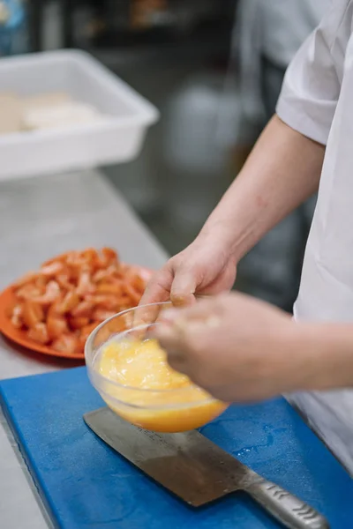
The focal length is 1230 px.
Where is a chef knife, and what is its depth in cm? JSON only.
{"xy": [199, 469], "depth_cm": 125.2}
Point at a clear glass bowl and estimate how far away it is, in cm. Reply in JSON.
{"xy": [143, 399], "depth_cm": 123.7}
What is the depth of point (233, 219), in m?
1.468
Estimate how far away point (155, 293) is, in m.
1.414
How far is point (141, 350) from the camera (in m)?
1.339
